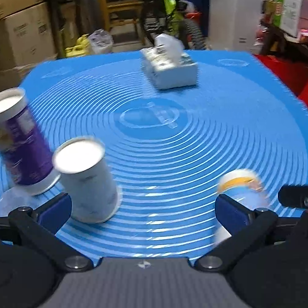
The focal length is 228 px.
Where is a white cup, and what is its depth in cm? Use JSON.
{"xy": [87, 178], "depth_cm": 20.4}
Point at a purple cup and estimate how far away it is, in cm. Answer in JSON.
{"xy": [22, 144], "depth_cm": 22.9}
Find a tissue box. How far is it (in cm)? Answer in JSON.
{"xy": [170, 65], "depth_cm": 43.0}
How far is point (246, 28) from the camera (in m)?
1.288
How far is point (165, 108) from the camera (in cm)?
40.4
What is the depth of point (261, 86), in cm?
46.1
